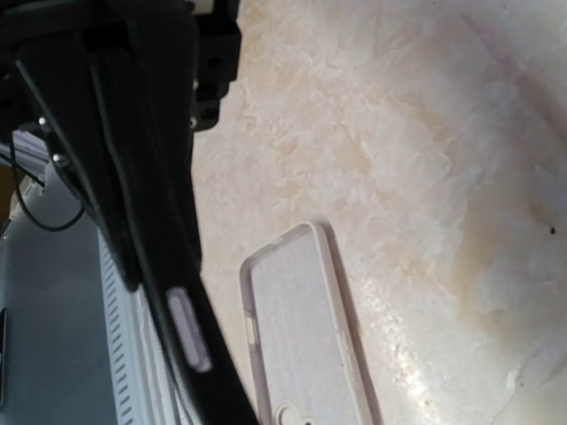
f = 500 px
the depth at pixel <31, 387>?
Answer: 23.1in.
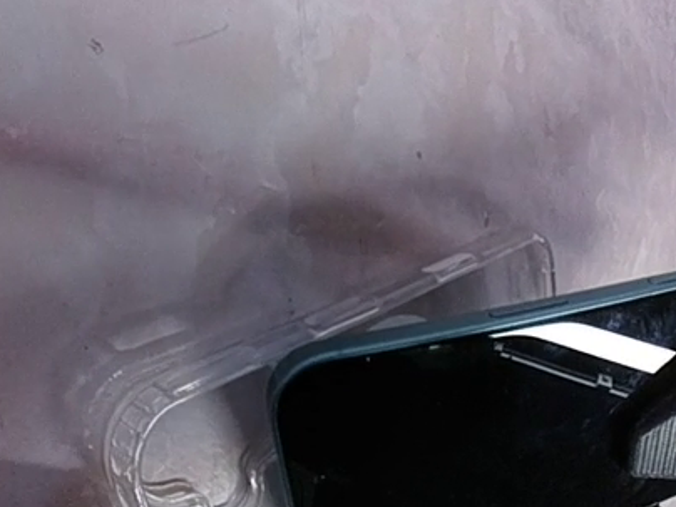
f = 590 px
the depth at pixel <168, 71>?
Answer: 4.2in.
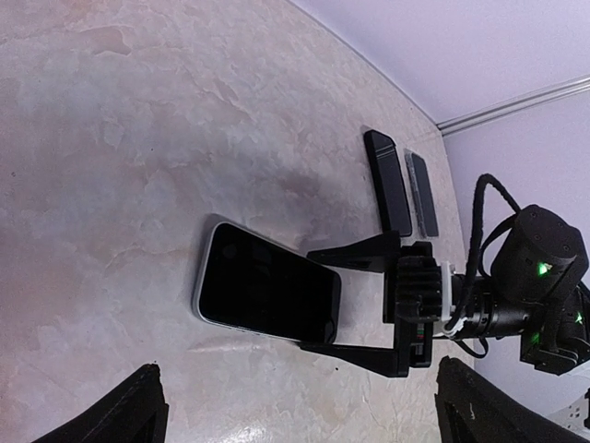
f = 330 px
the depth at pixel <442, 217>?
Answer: 24.5in.
